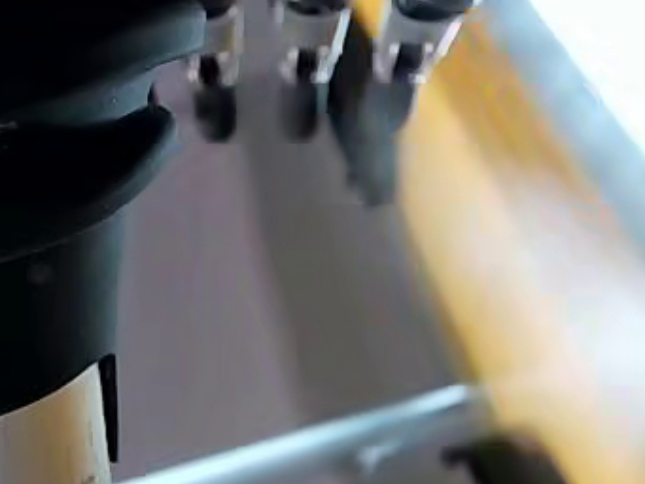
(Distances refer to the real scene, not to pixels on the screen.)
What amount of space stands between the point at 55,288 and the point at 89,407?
0.026 m

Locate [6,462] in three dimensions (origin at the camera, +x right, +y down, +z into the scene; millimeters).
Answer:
(-44, 31, 76)

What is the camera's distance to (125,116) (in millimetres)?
66

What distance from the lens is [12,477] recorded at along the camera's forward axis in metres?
0.077

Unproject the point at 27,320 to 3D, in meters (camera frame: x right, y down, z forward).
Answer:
(-0.036, 0.010, 0.066)

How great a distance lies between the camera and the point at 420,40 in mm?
150

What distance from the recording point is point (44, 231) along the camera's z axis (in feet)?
0.190

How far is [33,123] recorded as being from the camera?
2.17 inches

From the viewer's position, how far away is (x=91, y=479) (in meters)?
0.090

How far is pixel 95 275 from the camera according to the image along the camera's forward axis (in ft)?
0.231

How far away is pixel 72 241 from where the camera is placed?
64 millimetres

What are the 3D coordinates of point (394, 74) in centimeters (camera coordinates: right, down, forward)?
(2.0, -4.8, 16.6)

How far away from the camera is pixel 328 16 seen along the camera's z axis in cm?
14.3
